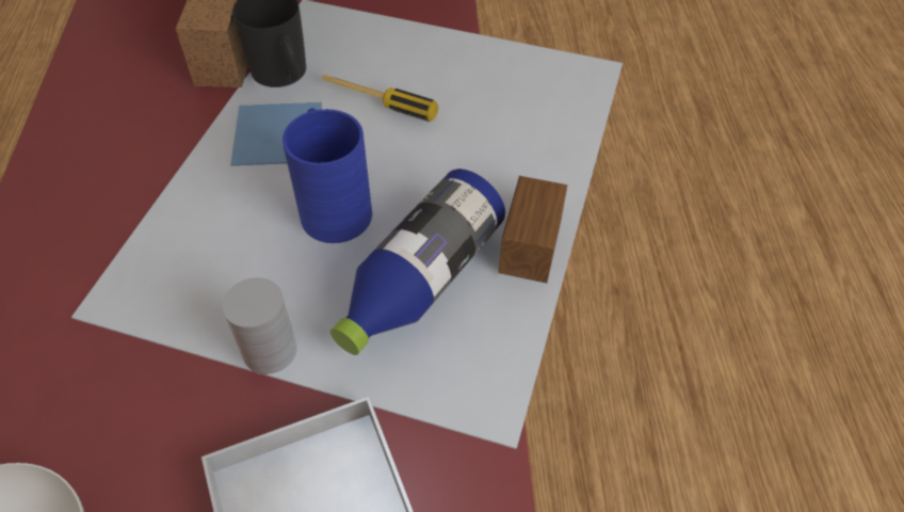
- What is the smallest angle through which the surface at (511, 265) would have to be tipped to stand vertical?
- 0 deg
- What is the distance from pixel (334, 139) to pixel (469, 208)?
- 5.8 inches
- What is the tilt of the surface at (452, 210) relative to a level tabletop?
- 13 deg
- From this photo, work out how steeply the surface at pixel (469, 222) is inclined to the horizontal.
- 44 deg
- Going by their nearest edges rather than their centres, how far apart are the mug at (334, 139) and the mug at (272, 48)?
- 4.0 inches
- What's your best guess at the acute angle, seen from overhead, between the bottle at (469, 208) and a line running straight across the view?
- 55 deg
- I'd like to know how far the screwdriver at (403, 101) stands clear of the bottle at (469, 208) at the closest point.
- 4.6 inches
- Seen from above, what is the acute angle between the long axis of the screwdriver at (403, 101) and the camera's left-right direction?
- 24 deg
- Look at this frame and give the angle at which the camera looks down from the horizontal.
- 53 deg
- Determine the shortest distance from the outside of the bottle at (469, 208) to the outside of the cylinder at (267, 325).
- 1.3 inches
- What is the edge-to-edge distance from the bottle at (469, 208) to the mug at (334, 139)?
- 1.8 inches
